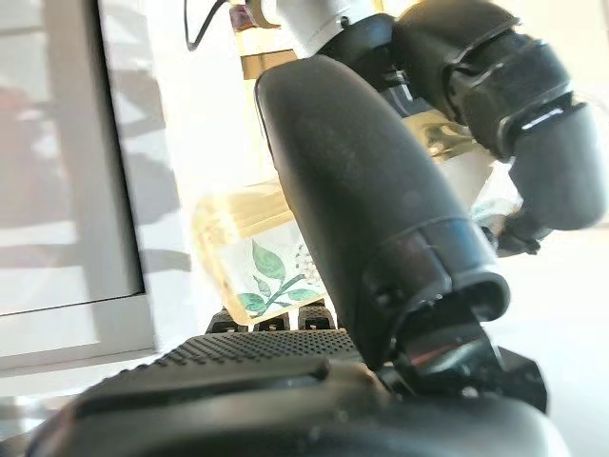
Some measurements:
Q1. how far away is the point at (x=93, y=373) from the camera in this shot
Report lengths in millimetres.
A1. The camera is 273 millimetres from the point at (x=93, y=373).

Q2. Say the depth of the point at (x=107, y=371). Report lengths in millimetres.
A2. The point at (x=107, y=371) sits about 272 millimetres away.

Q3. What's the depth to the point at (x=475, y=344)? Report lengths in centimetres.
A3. Estimated at 5.2 centimetres.

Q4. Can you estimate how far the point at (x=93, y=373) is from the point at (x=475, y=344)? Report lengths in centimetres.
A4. Just about 33.9 centimetres.

